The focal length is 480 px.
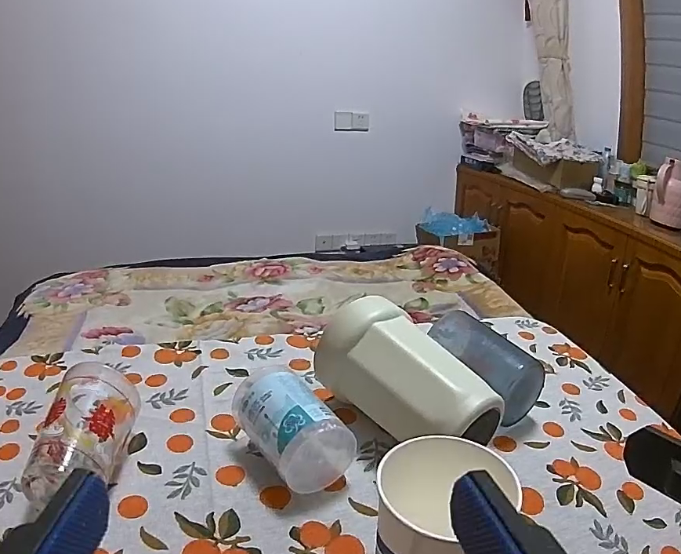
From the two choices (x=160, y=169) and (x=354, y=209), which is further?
(x=354, y=209)

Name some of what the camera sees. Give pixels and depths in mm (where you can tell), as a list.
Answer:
- white paper cup (431,533)
- blue-grey tumbler (488,363)
- cream bottle (403,380): 323 mm
- wooden cabinet (637,286): 1398 mm
- small blue-labelled plastic cup (293,427): 287 mm

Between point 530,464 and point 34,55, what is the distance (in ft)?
7.499

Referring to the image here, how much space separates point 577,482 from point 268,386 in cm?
24.7

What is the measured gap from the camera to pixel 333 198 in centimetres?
233.5

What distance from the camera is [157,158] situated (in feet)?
6.590

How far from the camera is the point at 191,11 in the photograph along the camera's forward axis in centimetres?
183.1

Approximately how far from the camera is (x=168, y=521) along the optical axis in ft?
0.851

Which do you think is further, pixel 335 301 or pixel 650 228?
pixel 650 228

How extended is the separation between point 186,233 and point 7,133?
998 millimetres

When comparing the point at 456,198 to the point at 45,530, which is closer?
the point at 45,530

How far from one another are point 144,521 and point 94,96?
6.776 feet

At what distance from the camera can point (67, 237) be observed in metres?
1.981

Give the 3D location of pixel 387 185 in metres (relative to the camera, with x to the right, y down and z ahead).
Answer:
(0.240, -0.461, 2.397)

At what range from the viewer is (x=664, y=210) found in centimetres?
141.5

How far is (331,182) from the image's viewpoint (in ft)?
7.558

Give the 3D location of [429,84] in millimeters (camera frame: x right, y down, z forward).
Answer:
(461, -976, 2276)

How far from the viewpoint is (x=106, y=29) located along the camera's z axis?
173.3cm
